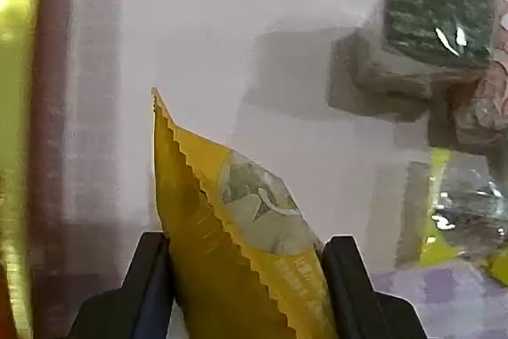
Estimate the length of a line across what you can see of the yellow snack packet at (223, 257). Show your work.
True size ~ 2.8 cm
Endpoints: (174, 268), (314, 237)
Apparent size = sqrt((314 - 174)**2 + (268 - 237)**2) = 143 px
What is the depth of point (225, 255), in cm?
9.4
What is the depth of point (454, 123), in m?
0.186
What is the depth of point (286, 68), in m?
0.198
